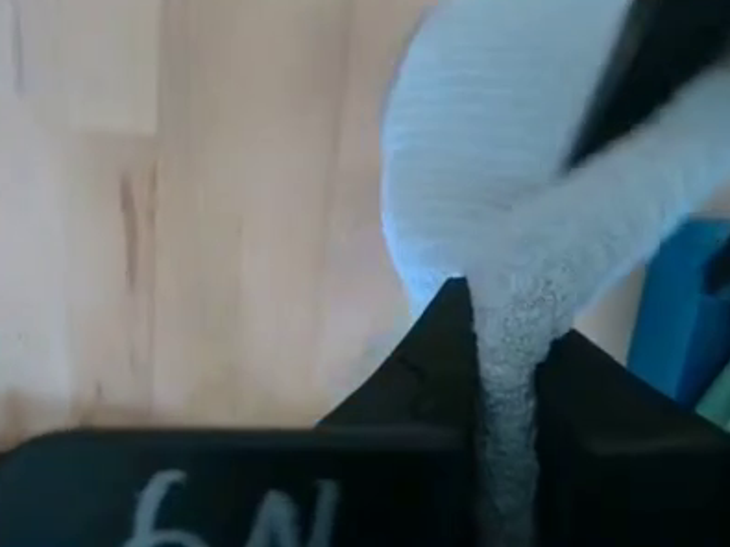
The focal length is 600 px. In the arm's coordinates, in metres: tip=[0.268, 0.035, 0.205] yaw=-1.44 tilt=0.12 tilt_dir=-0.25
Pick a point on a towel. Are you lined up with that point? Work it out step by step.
Towel: pixel (501, 385)
Spot straight below the gripper: (423, 152)
Error right in the image ~ -0.002 m
Error up in the image ~ 0.003 m
Image right, in the arm's axes = (cos(yaw), sin(yaw)) = (cos(-1.44), sin(-1.44)) = (0.130, -0.991)
Image up, in the arm's axes = (-sin(yaw), cos(yaw)) = (0.991, 0.130)
Move = error right * image right + error up * image up = -0.002 * (0.130, -0.991) + 0.003 * (0.991, 0.130) = (0.003, 0.002) m
Target = tip + move = (0.268, 0.035) + (0.003, 0.002) = (0.271, 0.037) m
Distance to move = sqrt(0.003**2 + 0.002**2) = 0.004 m
Lined up (within 0.02 m)? 0.004 < 0.02, so yes
